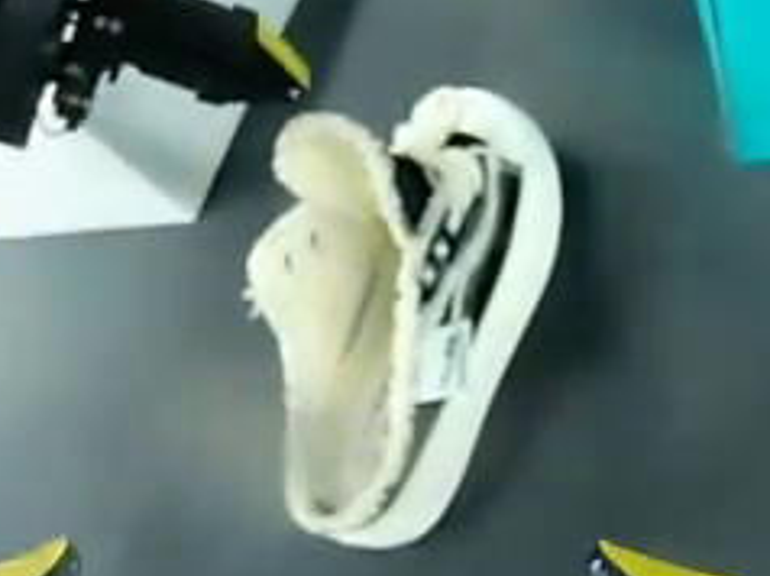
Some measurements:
The shoe @ [418, 276] width? Give it in inches.
Answer:
About 5.2 inches.
Is the white shoebox @ [137, 166] nearer the camera than the shoe @ [418, 276], or is it the reverse?
Answer:
The shoe.
